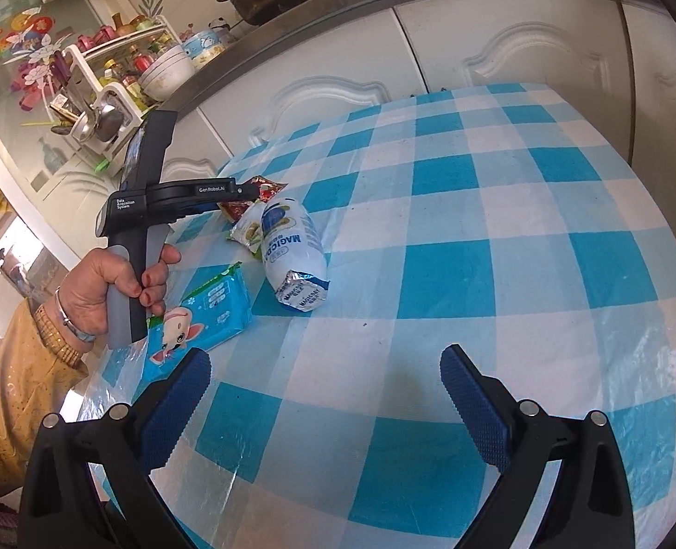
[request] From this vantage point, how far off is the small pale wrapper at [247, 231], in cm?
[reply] 26 cm.
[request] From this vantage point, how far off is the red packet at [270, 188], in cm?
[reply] 32 cm.
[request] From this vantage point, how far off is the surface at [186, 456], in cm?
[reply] 15 cm.
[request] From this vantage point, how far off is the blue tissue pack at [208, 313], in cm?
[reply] 21 cm.
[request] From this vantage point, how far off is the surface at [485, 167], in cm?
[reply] 21 cm.
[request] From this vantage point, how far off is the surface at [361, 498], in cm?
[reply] 10 cm.
